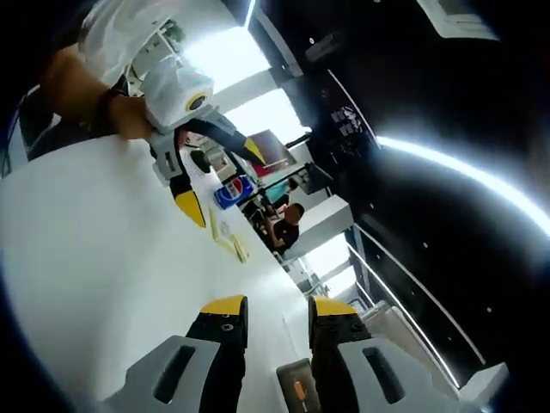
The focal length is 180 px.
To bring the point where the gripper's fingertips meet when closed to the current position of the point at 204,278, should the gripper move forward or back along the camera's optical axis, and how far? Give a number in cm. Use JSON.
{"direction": "forward", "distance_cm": 11.2}

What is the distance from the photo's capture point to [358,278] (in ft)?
16.657

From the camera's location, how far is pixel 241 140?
0.242 meters

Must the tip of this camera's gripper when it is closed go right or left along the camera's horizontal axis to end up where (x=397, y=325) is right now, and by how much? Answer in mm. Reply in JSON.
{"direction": "right", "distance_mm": 135}

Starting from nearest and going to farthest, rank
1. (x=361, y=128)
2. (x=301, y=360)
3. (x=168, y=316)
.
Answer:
(x=168, y=316), (x=301, y=360), (x=361, y=128)

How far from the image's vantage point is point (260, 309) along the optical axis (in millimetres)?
362

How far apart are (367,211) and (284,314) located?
3.753 meters

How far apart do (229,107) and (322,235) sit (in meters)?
3.863

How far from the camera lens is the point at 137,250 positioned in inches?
5.64

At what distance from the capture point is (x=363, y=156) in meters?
0.893

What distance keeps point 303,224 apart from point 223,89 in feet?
12.530

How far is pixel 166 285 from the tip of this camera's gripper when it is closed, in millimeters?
137

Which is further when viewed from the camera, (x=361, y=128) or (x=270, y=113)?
(x=270, y=113)

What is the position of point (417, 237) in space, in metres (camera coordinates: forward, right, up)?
(2.374, 2.338, -0.416)

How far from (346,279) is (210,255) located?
5.672 metres

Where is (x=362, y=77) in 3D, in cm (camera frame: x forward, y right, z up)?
(187.5, 122.1, 196.1)

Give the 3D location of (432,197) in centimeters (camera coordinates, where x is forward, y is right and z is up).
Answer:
(178.6, 209.1, 21.2)

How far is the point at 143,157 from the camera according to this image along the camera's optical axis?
0.743 ft

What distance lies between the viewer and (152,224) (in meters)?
0.189

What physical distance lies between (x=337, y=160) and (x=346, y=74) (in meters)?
2.391

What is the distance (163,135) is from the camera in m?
0.167

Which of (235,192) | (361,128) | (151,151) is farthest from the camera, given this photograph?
(361,128)

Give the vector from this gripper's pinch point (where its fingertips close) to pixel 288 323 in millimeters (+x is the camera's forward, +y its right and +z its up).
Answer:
(344, 20, -273)

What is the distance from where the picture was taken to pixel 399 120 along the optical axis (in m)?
1.773

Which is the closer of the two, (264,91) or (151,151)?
(151,151)

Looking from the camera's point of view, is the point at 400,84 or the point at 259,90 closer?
the point at 400,84

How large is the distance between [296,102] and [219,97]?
11.706 feet
